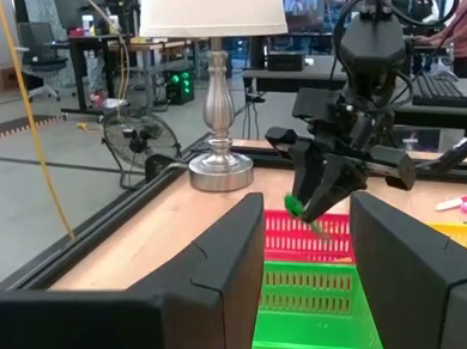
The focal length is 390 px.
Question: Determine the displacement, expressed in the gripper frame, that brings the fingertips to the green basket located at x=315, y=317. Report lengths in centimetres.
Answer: right by 4.1, down by 26.5 and forward by 22.5

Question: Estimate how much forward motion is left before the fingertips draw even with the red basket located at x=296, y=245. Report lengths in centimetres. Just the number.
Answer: 35.5

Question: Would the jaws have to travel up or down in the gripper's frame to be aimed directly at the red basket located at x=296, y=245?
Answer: down

